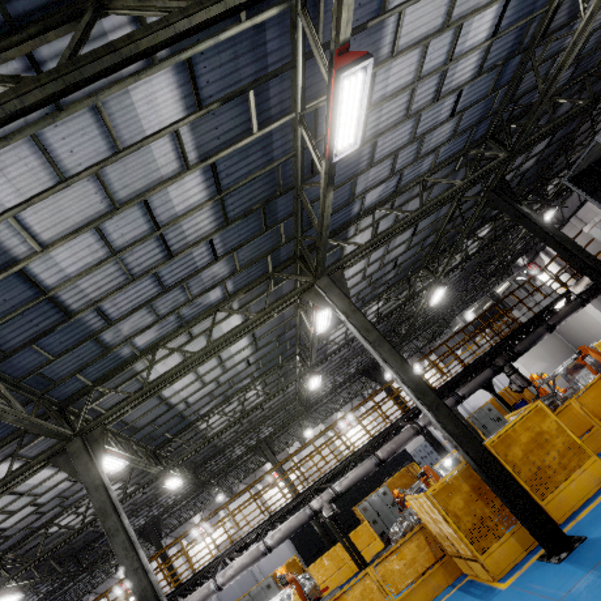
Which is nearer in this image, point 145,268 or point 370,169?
point 145,268

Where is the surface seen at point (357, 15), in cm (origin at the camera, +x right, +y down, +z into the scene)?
(92, -482, 752)

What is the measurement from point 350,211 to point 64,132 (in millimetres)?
8339

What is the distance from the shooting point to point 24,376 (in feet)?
27.8

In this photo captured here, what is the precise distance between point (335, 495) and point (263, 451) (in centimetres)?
998

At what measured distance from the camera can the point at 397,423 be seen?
16466 millimetres

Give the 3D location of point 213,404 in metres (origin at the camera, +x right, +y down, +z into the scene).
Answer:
(-3.78, 4.49, 17.46)

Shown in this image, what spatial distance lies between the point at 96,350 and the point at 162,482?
9297mm

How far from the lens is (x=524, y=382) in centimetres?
1681

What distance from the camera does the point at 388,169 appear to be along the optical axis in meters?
12.1

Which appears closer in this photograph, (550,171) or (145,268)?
(145,268)

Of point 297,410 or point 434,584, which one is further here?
point 297,410

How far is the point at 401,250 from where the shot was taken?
17814mm

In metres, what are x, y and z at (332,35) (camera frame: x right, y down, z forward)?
(0.41, -3.69, 6.16)

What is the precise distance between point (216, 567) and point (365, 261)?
12281 mm

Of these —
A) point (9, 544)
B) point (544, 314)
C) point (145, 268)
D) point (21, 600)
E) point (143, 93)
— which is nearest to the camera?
point (143, 93)

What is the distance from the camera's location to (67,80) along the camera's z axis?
4108 mm

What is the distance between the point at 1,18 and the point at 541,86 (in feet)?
41.9

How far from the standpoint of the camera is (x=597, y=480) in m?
10.5

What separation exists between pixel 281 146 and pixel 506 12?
624cm

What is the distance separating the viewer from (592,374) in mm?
18074

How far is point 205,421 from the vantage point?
1829 cm

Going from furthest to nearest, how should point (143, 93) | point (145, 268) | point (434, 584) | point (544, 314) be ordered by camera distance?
point (544, 314) → point (434, 584) → point (145, 268) → point (143, 93)
